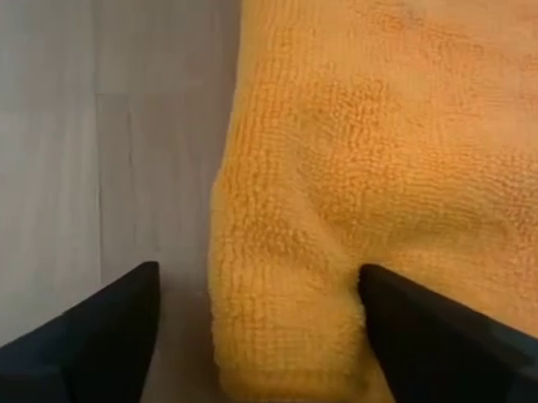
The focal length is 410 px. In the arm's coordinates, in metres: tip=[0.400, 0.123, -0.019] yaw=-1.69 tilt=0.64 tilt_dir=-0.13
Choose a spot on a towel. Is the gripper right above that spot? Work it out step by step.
Towel: pixel (426, 154)
Going straight down, the gripper lands at: (267, 287)
Error right in the picture ≈ 0.047 m
Error up in the picture ≈ 0.038 m
Picture right, in the arm's axes = (cos(yaw), sin(yaw)) = (cos(-1.69), sin(-1.69)) = (-0.119, -0.993)
Picture up, in the arm's axes = (-sin(yaw), cos(yaw)) = (0.993, -0.119)
Move = error right × picture right + error up × picture up = 0.047 × (-0.119, -0.993) + 0.038 × (0.993, -0.119) = (0.032, -0.051) m
New position = tip + move = (0.400, 0.123) + (0.032, -0.051) = (0.432, 0.072) m
Length of the move = √(0.032² + (-0.051)²) = 0.060 m
Lined up (within 0.02 m)? 0.060 ≥ 0.02, so no
